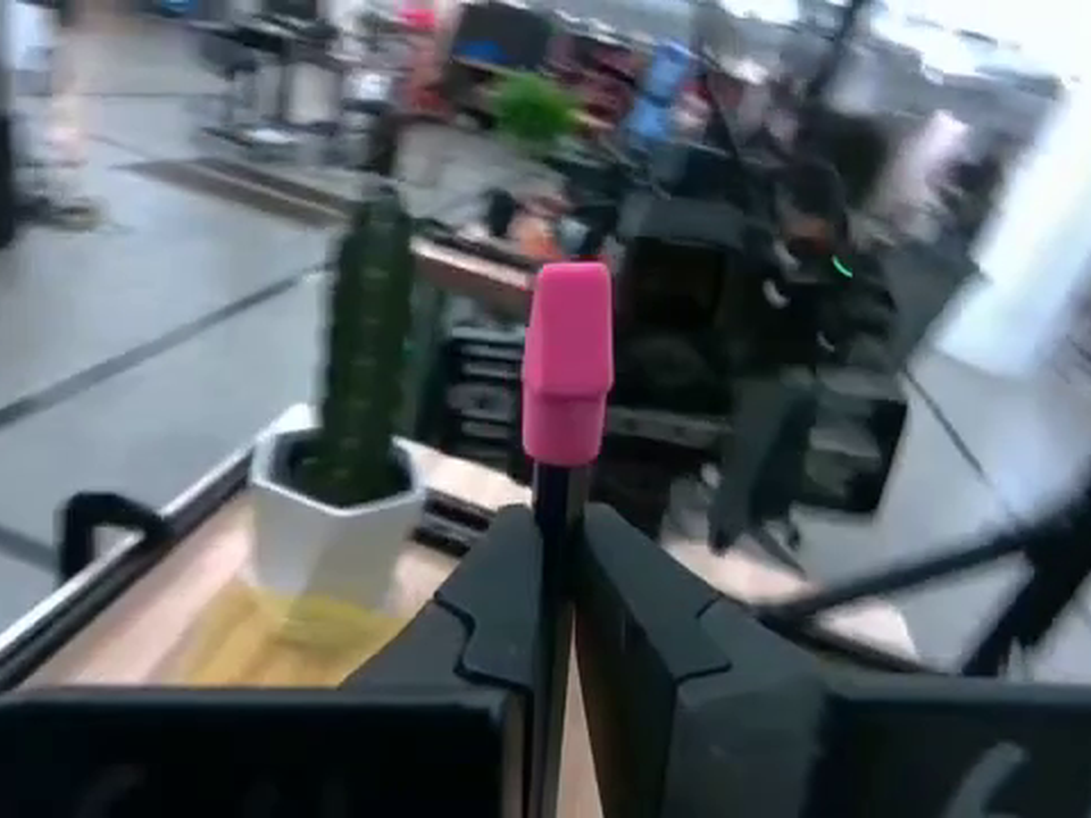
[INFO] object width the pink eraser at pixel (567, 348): 0.4 inches
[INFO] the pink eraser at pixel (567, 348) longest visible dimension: 1.0 inches
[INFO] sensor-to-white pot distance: 21.1 inches
